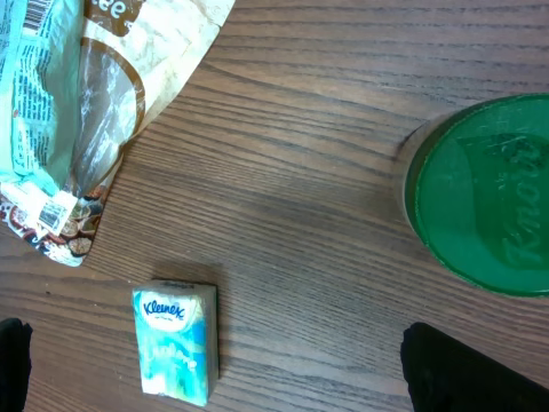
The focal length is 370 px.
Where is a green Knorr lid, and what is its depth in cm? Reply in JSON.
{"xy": [499, 192], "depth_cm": 11.8}
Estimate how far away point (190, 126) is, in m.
0.24
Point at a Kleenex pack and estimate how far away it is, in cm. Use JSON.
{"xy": [174, 304], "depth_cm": 23.2}
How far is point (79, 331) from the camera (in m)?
0.30
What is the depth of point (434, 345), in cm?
8.2
